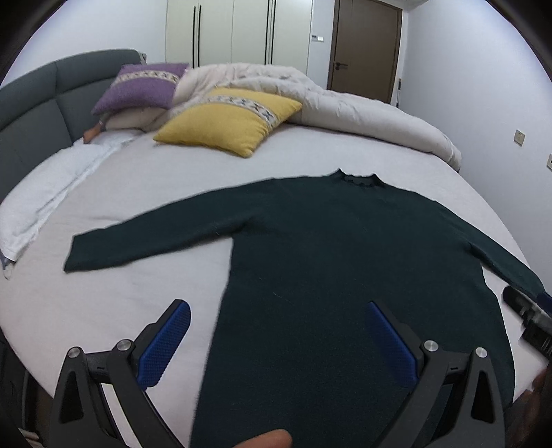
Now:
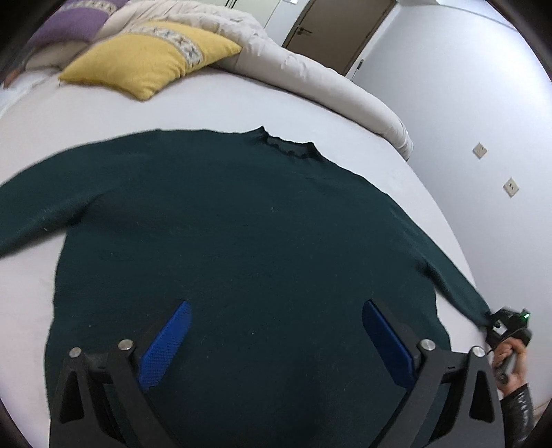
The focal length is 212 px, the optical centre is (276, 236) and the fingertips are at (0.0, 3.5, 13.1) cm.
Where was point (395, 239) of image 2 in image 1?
[443, 231]
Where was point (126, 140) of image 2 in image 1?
[253, 185]
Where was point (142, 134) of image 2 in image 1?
[263, 182]
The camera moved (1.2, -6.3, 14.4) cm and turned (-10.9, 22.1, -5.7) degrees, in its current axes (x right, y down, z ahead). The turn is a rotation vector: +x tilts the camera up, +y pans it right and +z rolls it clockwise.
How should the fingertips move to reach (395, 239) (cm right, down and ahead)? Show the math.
Same point in image 1: (443, 231)
Lens distortion: too large to triangulate
Depth ≈ 28.6 cm
Right of the camera ≈ 18.0 cm
Down from the camera ≈ 0.4 cm
From the fingertips = (right, down, depth) − fingertips = (18.0, 0.4, 28.6) − (0.0, 3.5, 13.1) = (18.0, -3.1, 15.5) cm
Between the fingers? no
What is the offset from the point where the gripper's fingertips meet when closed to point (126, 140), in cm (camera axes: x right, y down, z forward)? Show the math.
Same point in image 1: (253, 185)
Lens distortion: too large to triangulate
Depth ≈ 19.9 cm
Right of the camera ≈ -19.2 cm
Down from the camera ≈ -12.4 cm
From the fingertips = (right, down, depth) − fingertips = (-19.2, -12.4, 19.9) − (0.0, 3.5, 13.1) = (-19.2, -15.9, 6.8) cm
Between the fingers? no
